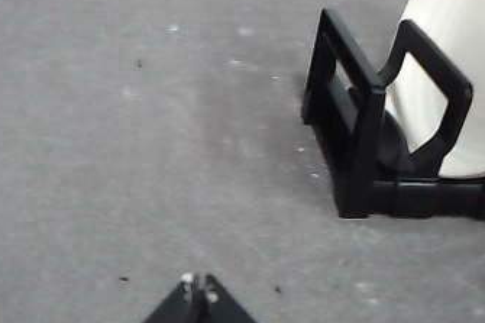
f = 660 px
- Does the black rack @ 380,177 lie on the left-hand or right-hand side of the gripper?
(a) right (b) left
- (a) right
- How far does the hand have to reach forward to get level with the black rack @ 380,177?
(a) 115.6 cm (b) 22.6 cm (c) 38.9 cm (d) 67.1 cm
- (b) 22.6 cm
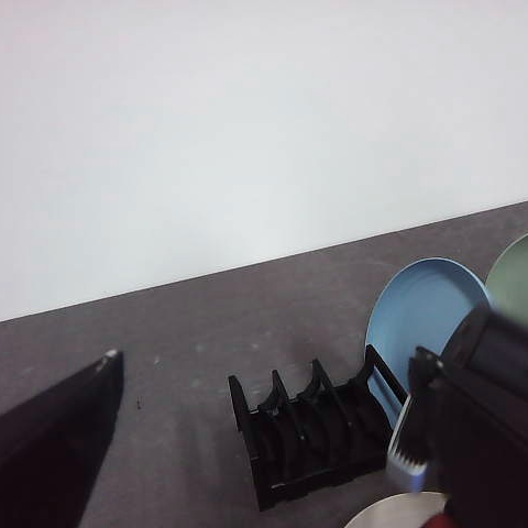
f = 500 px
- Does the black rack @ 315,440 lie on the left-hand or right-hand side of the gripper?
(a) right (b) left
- (a) right
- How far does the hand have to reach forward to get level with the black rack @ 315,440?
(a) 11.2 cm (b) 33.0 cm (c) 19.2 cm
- (b) 33.0 cm
